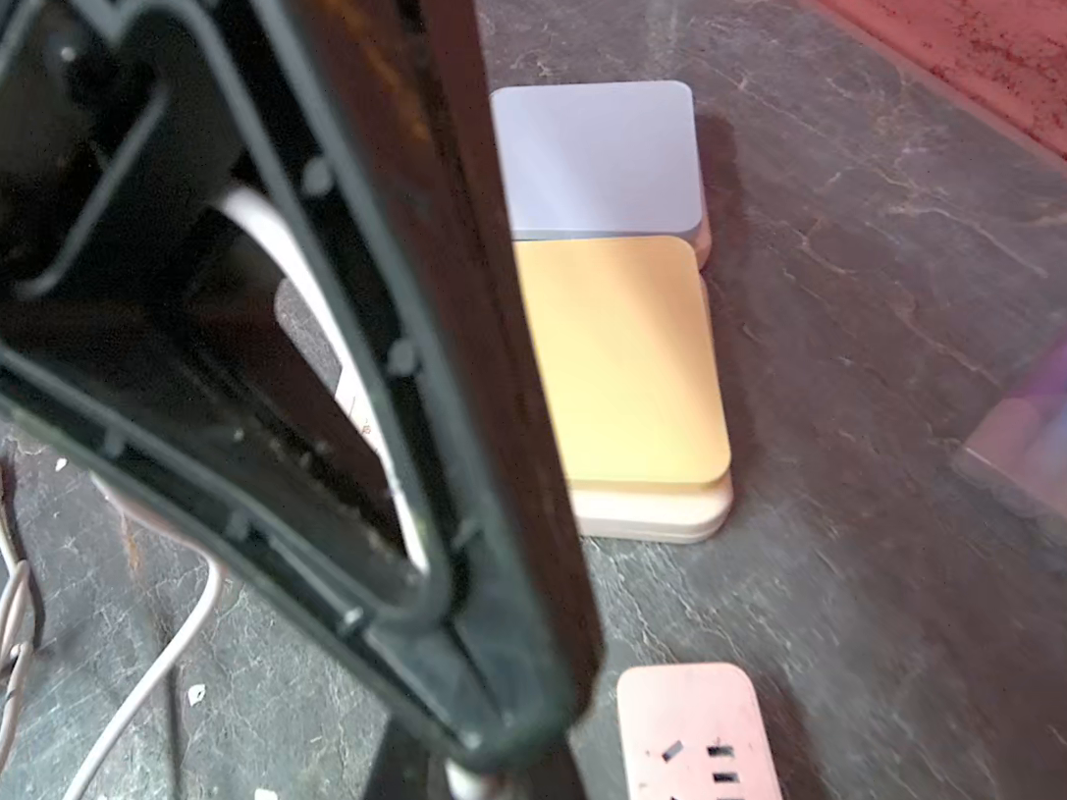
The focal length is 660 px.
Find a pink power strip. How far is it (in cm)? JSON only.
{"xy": [697, 757], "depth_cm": 20.4}
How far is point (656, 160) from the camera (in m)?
0.366
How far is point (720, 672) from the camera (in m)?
0.218
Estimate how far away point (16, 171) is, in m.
0.064
